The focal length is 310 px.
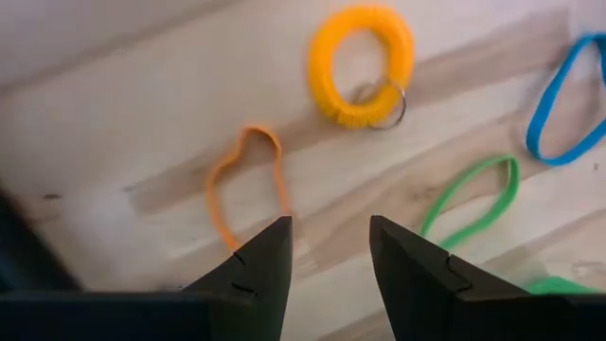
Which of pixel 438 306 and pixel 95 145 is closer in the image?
pixel 438 306

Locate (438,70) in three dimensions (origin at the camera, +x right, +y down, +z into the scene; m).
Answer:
(0.066, -0.051, 0.151)

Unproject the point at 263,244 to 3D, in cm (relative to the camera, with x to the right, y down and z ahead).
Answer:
(-1.1, 1.9, 8.0)

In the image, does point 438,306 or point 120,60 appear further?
point 120,60

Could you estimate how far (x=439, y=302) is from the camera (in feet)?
0.209

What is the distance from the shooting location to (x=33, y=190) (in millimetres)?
140

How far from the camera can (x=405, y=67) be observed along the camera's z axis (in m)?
0.142

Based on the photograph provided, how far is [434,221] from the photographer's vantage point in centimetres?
17.8

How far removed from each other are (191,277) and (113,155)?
0.074 metres

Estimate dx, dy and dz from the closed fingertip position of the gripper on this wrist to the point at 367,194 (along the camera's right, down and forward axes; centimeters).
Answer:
(2.4, -0.8, 5.7)

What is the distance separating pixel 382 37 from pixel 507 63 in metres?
0.071

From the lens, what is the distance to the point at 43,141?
134 mm

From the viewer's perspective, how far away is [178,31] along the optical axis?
0.130 metres

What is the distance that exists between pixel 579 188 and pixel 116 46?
0.858ft

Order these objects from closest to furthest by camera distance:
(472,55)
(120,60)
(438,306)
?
1. (438,306)
2. (120,60)
3. (472,55)

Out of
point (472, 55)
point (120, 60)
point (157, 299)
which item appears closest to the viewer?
point (157, 299)

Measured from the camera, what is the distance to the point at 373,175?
16.3cm

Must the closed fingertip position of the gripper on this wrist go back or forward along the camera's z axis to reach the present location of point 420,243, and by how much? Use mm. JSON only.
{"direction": "back", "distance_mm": 28}

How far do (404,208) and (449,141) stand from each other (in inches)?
1.71

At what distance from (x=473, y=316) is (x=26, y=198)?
0.593 feet

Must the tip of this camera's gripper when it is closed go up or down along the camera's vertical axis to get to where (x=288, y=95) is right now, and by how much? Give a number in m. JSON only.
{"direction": "up", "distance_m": 0.056}

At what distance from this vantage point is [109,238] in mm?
152

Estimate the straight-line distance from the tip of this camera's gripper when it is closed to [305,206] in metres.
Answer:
0.054

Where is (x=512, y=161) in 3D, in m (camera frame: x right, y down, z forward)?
(0.117, -0.007, 0.172)

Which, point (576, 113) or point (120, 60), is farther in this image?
point (576, 113)

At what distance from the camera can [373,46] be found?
14.1cm

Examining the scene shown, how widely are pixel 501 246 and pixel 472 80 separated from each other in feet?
0.352
